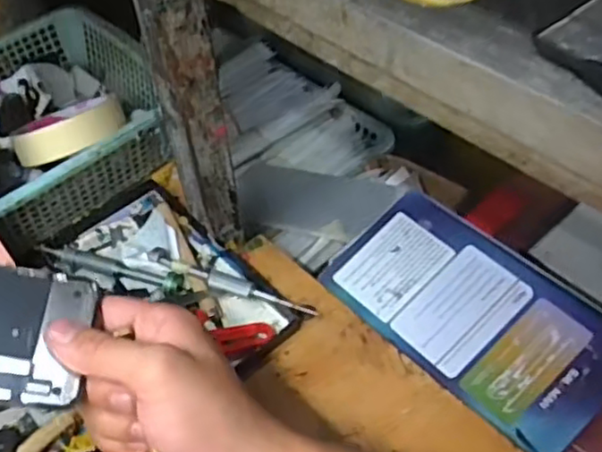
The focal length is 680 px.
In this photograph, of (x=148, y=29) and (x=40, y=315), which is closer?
(x=40, y=315)

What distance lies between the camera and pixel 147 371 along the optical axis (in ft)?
0.99

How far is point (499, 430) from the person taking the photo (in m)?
0.42

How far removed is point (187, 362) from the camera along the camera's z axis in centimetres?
30.8

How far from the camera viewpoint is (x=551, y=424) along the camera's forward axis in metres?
0.42

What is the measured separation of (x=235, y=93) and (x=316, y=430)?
393 mm

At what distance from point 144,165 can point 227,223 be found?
92 mm

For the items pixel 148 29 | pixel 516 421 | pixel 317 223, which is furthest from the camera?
pixel 317 223

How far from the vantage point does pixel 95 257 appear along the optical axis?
47.6 cm

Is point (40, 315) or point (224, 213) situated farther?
point (224, 213)

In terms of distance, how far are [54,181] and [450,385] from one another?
0.976 feet

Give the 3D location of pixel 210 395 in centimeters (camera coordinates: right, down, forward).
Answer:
(-4.2, 7.7, 30.6)

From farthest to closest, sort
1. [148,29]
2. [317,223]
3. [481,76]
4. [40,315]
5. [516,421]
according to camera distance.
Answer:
[317,223], [516,421], [148,29], [40,315], [481,76]

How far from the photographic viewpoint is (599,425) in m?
0.43

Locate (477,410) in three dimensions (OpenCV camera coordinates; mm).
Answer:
(105, 112, 426)

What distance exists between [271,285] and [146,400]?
18.4 centimetres

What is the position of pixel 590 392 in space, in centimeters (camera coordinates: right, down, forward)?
(16.9, 9.8, 42.2)

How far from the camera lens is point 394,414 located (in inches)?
16.25

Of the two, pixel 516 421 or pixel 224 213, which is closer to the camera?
pixel 516 421

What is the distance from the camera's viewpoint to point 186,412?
30.2cm

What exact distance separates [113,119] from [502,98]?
1.028ft

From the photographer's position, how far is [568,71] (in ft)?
0.82

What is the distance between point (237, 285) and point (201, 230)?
6.8 centimetres
